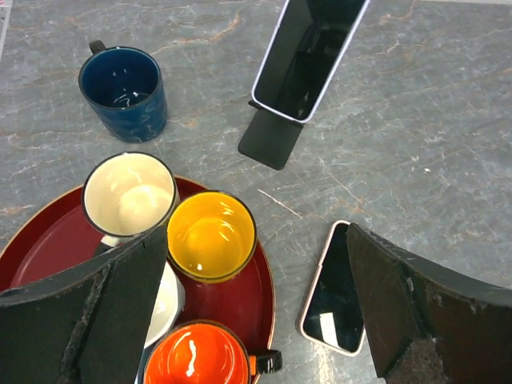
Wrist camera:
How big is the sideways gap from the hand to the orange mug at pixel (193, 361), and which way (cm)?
Left: 5.6 centimeters
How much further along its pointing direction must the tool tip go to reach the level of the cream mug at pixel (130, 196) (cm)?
~15.0 centimeters
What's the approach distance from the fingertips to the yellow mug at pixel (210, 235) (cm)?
~12.2 centimeters
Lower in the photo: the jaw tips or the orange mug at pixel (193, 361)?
The orange mug at pixel (193, 361)
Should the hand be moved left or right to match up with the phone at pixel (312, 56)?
Right
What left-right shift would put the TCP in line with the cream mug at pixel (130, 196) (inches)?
Left: 5.9 inches
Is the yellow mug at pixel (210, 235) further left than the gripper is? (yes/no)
Yes
